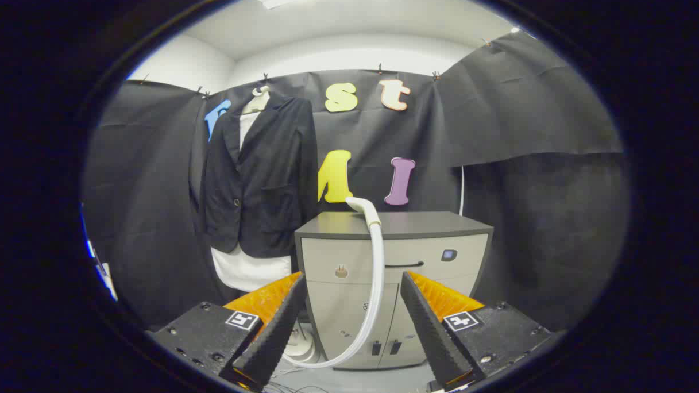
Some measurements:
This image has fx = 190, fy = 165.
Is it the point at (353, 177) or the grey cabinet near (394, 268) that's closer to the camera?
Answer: the grey cabinet near (394, 268)
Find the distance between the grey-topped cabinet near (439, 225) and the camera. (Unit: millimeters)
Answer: About 495 millimeters.
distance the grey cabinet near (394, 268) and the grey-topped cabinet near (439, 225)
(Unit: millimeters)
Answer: Roughly 198 millimeters.
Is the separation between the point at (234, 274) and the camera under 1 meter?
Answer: yes
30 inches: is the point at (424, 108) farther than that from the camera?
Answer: yes
